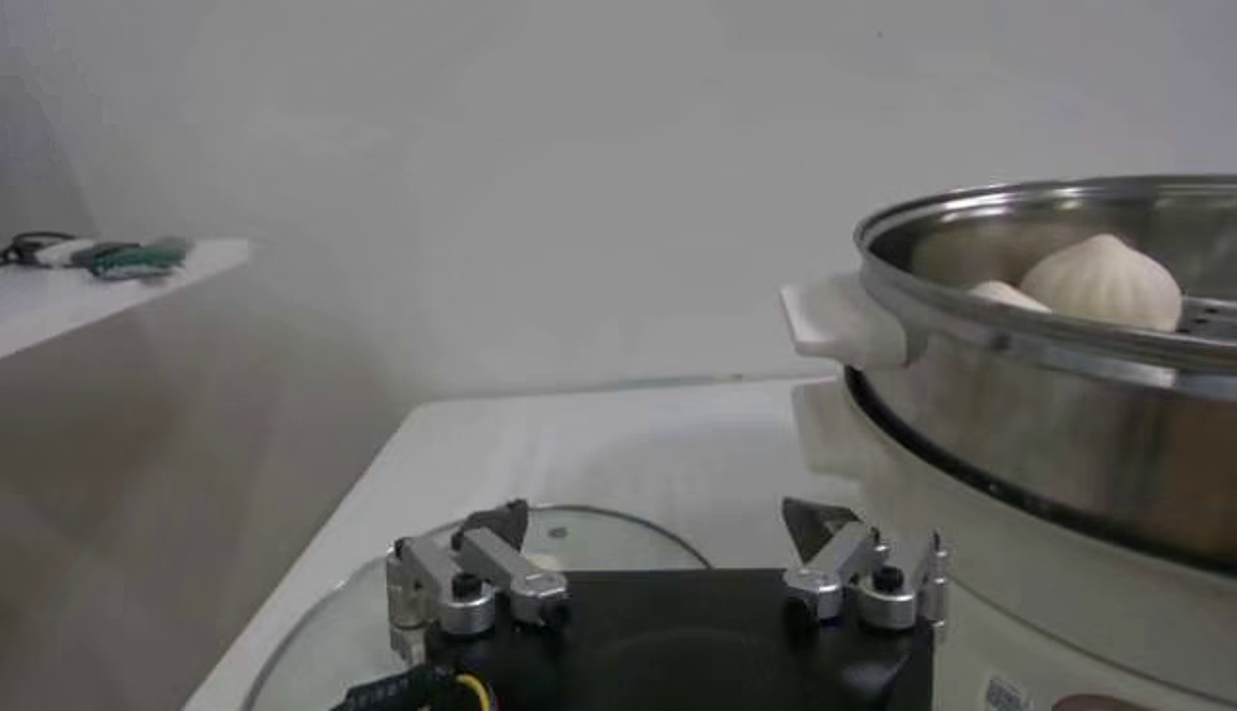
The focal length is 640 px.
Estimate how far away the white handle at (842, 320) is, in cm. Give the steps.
Physical size ≈ 4.9 cm
Endpoints: (787, 320), (899, 320)
Apparent size = 899 − 787 = 112 px
Depth = focal length × physical size / apparent size = 640 × 4.9 / 112 = 28.0 cm
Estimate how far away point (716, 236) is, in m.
0.63
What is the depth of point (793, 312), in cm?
30.4
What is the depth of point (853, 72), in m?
0.56
